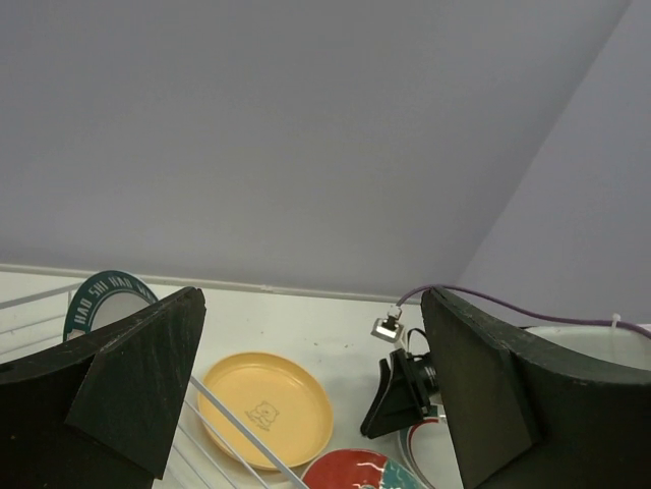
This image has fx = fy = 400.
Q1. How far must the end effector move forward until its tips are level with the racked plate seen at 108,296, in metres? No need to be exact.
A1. 0.16

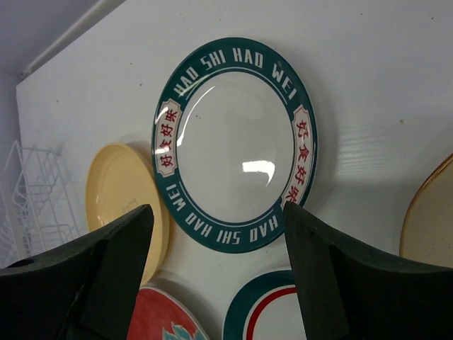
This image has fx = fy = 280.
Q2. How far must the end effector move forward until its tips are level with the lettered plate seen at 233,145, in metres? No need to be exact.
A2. 0.12

